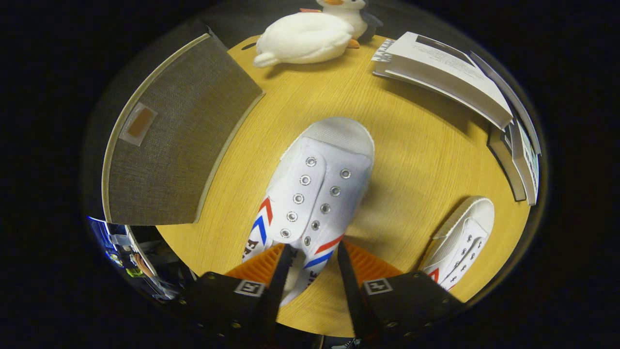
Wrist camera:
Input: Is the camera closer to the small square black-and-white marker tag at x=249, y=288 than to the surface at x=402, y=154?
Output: yes
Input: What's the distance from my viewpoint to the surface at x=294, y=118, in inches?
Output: Approximately 7.6in.
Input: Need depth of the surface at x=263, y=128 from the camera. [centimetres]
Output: Approximately 19.9cm.
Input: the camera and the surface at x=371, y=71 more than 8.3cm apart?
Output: yes
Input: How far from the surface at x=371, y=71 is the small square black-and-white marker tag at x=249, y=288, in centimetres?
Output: Somewhere around 32.9cm.
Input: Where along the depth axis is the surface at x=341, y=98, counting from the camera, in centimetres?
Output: Maybe 19.0cm.
